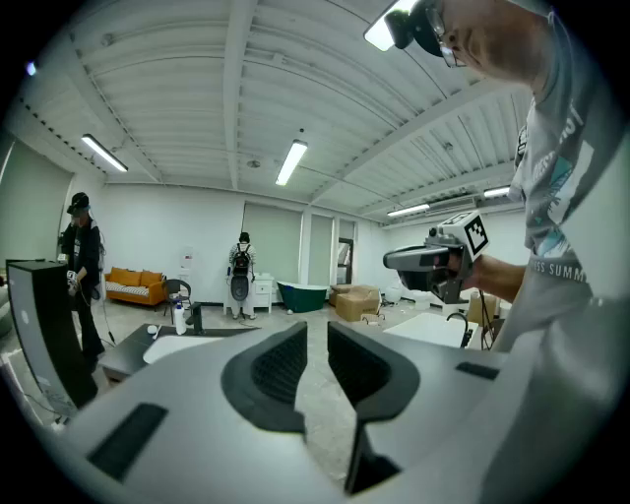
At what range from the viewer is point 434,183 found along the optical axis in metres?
2.394

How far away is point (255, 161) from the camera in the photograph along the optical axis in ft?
5.787

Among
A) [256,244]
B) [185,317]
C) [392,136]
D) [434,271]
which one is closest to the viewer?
[434,271]

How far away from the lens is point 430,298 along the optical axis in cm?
343.0

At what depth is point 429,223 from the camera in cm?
376.8

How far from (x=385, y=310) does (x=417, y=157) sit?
3.295 metres

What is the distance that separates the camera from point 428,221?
371.6 cm

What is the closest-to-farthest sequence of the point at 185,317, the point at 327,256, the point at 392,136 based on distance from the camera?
the point at 392,136 → the point at 185,317 → the point at 327,256

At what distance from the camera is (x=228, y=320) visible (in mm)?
2303

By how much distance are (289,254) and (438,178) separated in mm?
3693

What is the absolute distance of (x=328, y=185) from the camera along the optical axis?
2939 mm

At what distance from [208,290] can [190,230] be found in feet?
4.441

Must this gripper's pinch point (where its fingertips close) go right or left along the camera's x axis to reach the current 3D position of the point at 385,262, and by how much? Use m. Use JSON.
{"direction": "right", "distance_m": 0.108}

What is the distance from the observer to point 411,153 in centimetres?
175.0

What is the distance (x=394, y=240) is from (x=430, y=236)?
17.446ft

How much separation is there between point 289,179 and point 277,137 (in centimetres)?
121.6

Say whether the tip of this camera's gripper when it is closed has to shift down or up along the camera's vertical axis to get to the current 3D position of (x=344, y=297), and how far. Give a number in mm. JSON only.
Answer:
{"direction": "down", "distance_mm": 881}

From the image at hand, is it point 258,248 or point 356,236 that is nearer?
point 258,248

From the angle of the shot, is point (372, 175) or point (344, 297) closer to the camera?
point (372, 175)

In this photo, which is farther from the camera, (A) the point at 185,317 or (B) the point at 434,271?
(A) the point at 185,317

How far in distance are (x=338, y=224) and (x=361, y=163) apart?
7.803 feet

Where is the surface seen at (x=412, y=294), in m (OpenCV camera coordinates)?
(3.016, 1.336, 4.057)

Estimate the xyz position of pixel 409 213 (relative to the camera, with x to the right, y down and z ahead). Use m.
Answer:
(2.999, -1.236, 4.208)

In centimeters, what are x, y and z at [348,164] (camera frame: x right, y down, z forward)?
(56.4, -147.8, 228.8)

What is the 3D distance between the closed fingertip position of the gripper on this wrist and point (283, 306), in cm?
356.3

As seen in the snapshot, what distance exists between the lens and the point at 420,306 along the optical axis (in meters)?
3.348

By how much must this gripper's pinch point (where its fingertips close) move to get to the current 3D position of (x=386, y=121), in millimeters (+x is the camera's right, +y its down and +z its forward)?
(814, -1573, 1198)
